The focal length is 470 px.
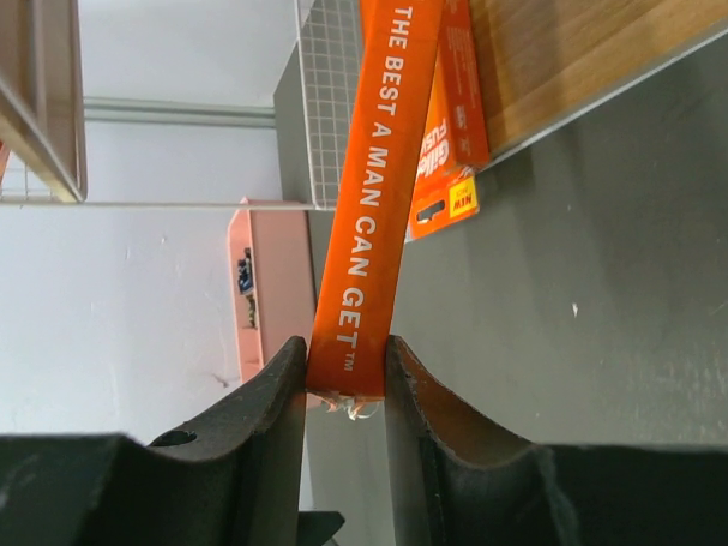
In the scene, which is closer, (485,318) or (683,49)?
(683,49)

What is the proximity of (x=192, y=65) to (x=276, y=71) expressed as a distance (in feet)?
0.409

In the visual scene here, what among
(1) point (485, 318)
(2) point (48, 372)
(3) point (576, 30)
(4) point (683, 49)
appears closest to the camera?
(4) point (683, 49)

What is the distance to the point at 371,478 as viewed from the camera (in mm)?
508

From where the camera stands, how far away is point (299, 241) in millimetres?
648

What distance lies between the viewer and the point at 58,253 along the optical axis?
28.71 inches

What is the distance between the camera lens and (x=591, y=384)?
0.232 metres

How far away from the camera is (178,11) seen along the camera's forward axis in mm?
573

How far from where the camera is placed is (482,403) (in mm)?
316

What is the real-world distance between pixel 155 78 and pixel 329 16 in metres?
0.334

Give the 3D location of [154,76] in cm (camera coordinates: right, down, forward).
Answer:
(-31.8, -29.8, 70.8)

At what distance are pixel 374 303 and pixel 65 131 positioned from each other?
0.702ft

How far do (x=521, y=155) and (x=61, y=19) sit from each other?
268 mm

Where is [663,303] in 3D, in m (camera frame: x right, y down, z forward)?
(0.125, 0.013, 0.195)

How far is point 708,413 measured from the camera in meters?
0.181

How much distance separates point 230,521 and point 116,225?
82.0 cm

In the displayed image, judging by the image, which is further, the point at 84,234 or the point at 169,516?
the point at 84,234

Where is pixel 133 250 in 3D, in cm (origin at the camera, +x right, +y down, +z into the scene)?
(-38.3, -3.8, 77.4)

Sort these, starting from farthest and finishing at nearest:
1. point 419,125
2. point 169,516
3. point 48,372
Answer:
point 48,372 → point 419,125 → point 169,516

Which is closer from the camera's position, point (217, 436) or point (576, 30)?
point (217, 436)

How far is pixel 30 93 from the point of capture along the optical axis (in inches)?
7.68

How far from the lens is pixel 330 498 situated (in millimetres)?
659

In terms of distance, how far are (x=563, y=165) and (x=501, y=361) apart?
0.408ft
